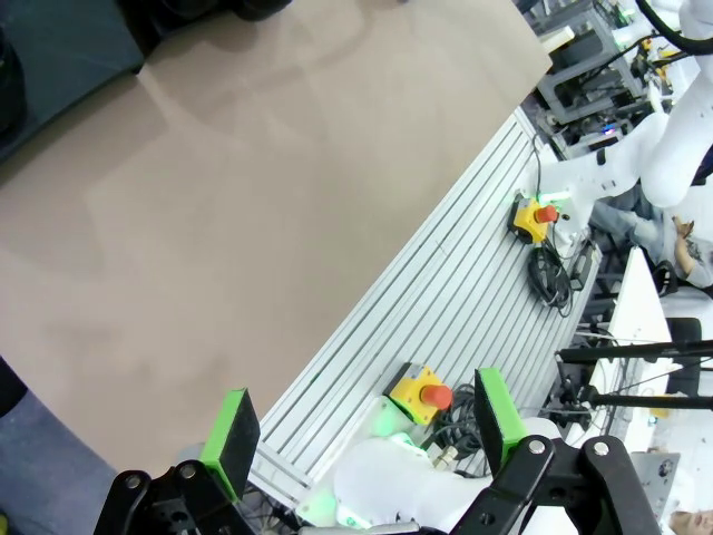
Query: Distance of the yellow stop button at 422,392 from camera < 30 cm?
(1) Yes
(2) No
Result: (2) No
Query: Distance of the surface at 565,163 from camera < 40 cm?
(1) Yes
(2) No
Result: (2) No
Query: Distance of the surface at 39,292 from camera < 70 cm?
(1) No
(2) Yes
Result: (2) Yes
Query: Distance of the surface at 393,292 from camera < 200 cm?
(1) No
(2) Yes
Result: (2) Yes
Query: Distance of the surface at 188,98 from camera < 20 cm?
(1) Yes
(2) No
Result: (2) No
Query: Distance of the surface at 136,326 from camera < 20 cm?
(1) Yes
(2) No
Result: (2) No
